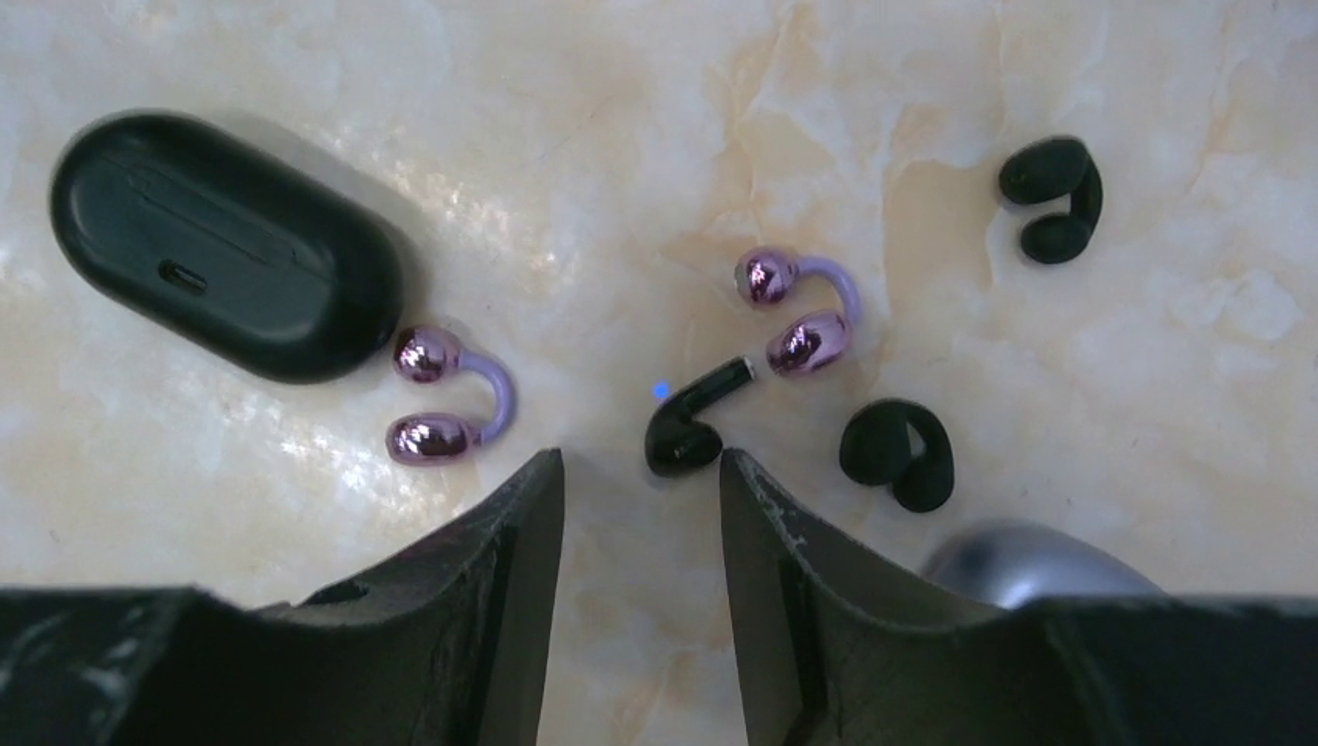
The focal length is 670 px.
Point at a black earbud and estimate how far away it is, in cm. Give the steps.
Position in the image: (1049, 171)
Edges: (1035, 143), (1076, 255)
Span in pixels = sqrt((1076 - 1035)^2 + (255 - 143)^2) = 119 px
Physical span: about 2.6 cm
Distance from the camera = focal length * physical span / span in pixels = 670 * 2.6 / 119 = 14.6 cm
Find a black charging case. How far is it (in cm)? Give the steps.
Position in the image: (204, 233)
Edges: (181, 332), (274, 158)
Span in pixels = sqrt((274 - 181)^2 + (332 - 158)^2) = 197 px
Physical span: about 3.8 cm
Distance from the camera = focal length * physical span / span in pixels = 670 * 3.8 / 197 = 12.9 cm
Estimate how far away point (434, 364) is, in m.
0.142
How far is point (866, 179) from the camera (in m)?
0.149
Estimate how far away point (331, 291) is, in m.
0.127
